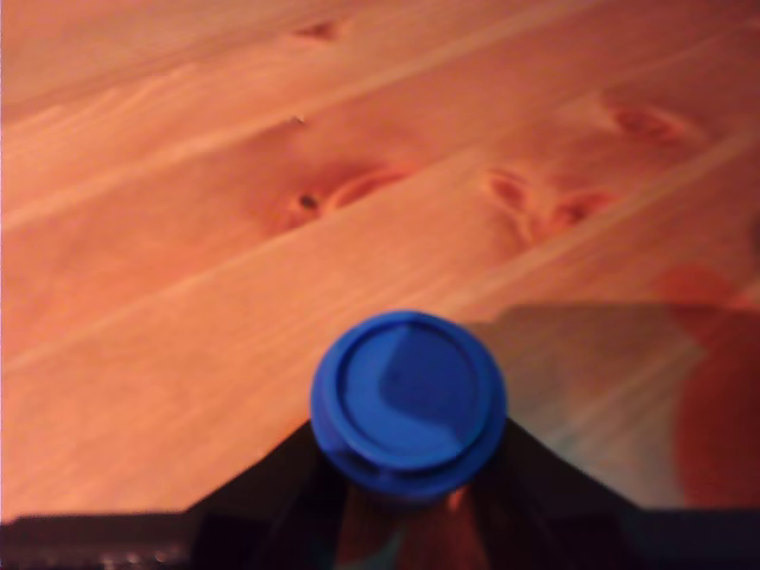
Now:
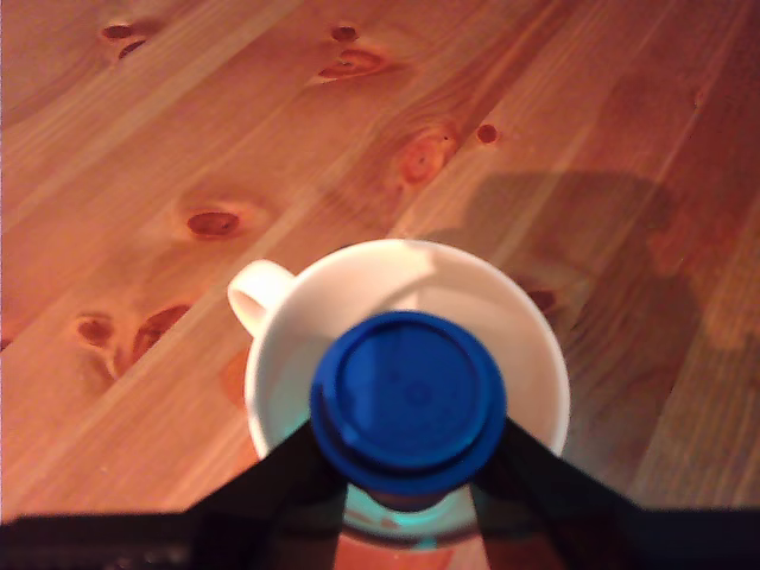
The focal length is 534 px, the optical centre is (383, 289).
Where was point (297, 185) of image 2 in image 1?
[741, 115]
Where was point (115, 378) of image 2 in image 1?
[530, 245]
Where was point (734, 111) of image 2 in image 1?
out of view
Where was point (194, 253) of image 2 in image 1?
[622, 147]
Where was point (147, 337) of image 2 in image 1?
[568, 215]
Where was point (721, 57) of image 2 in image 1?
out of view
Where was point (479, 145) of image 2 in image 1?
out of view
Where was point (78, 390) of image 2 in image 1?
[488, 243]
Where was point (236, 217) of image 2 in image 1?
[670, 127]
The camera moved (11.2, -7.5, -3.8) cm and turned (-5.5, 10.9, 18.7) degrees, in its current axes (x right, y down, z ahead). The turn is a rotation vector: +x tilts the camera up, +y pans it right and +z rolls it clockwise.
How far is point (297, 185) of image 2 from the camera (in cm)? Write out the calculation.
Match in image 1: (741, 115)
Lens distortion: small
Corrected for the turn = (741, 115) rotated by (5.5, -10.9, -18.7) degrees = (546, -11)
Parallax in x = 546 - 297 = 249 px
Pixels from centre = 546 - 383 = 163 px
Depth = (focal length × move right - pixels from centre × move ahead) / parallax = (534 × 11.2 - 163 × (-3.8)) / 249 = (5980.8 - (-619.4)) / 249 = 6600.2 / 249 = 26.5 cm
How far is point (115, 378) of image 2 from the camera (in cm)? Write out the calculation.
Match in image 1: (530, 245)
Lens distortion: small
Corrected for the turn = (530, 245) rotated by (5.5, -10.9, -18.7) degrees = (399, 168)
Parallax in x = 399 - 115 = 284 px
Pixels from centre = 399 - 383 = 16 px
Depth = (focal length × move right - pixels from centre × move ahead) / parallax = (534 × 11.2 - 16 × (-3.8)) / 284 = (5980.8 - (-60.8)) / 284 = 6041.6 / 284 = 21.3 cm
